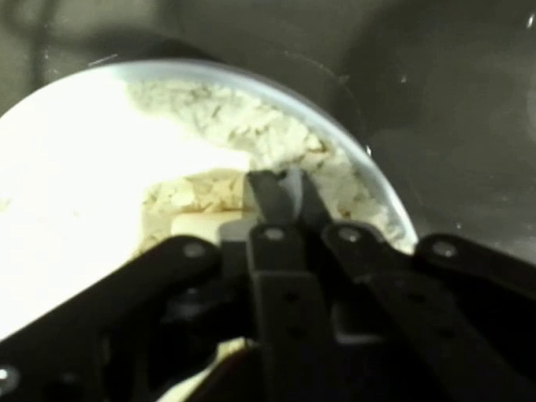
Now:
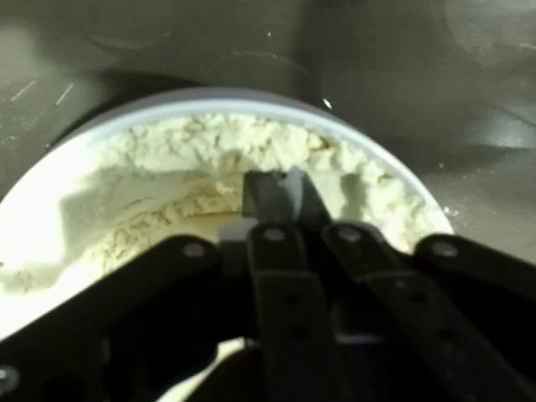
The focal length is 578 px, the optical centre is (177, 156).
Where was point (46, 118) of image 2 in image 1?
[91, 62]
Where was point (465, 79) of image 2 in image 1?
[509, 145]
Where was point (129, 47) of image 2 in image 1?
[186, 18]
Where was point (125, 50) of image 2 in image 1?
[181, 20]
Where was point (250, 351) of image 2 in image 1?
on the gripper
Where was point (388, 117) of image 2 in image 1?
[417, 161]
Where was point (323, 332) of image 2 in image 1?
on the gripper
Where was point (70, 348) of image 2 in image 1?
on the gripper
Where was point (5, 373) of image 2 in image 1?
on the gripper
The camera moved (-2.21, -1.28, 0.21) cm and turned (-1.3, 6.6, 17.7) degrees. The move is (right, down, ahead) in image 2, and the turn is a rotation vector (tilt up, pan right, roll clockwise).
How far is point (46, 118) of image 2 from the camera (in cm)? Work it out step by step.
In image 1: (91, 62)
Lens distortion: small
Corrected for the turn = (91, 62) rotated by (1.3, -6.6, -17.7) degrees = (-6, 88)
Parallax in x = -6 - 46 = -52 px
Pixels from centre = -6 - 177 = -183 px
Depth = (focal length * move right - pixels from centre * move ahead) / parallax = (578 * (-2.21) - (-183) * 0.21) / (-52) = (-1277.38 - (-38.43)) / (-52) = -1238.95 / (-52) = 23.8 cm
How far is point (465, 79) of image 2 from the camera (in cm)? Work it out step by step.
In image 1: (509, 145)
Lens distortion: small
Corrected for the turn = (509, 145) rotated by (1.3, -6.6, -17.7) degrees = (408, 48)
Parallax in x = 408 - 465 = -57 px
Pixels from centre = 408 - 177 = 231 px
Depth = (focal length * move right - pixels from centre * move ahead) / parallax = (578 * (-2.21) - 231 * 0.21) / (-57) = (-1277.38 - 48.51) / (-57) = -1325.89 / (-57) = 23.3 cm
